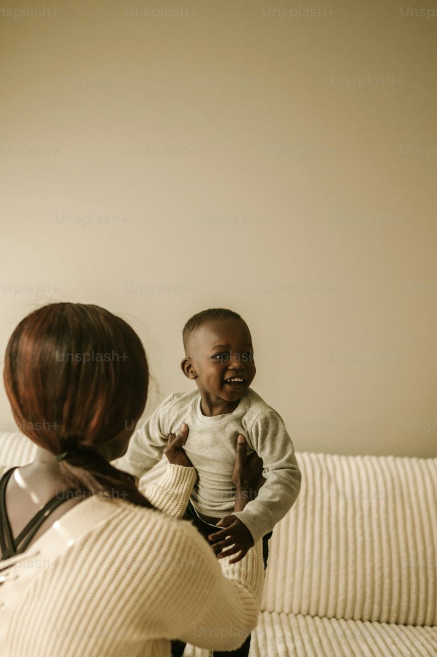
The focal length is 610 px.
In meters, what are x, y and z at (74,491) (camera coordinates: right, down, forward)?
(-0.19, 0.22, 0.79)

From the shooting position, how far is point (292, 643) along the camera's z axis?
1623 millimetres

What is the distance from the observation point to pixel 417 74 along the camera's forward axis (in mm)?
2224

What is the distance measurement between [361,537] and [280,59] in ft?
5.31

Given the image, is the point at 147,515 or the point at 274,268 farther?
the point at 274,268

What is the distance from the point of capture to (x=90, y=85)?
220cm

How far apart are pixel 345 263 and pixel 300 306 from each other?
215mm

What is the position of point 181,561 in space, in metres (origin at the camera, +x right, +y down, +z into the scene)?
(-0.05, 0.29, 0.75)

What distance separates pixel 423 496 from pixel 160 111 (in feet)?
5.09

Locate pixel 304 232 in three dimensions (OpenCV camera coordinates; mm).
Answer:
(297, -328, 2185)

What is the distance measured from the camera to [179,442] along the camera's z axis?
51.6 inches

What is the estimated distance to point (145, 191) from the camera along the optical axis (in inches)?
85.9

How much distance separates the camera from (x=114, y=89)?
7.21 ft

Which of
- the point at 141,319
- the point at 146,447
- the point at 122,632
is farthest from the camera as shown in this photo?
the point at 141,319

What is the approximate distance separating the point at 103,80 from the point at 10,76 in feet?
1.07

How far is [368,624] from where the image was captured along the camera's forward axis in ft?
5.83

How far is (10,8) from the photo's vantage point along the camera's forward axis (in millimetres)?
2199

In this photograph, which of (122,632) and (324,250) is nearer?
(122,632)

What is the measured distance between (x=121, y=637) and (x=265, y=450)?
61cm

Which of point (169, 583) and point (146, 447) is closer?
point (169, 583)

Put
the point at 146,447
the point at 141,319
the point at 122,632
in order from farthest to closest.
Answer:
the point at 141,319 → the point at 146,447 → the point at 122,632

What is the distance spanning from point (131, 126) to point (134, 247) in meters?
0.42

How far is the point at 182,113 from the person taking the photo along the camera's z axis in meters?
2.20
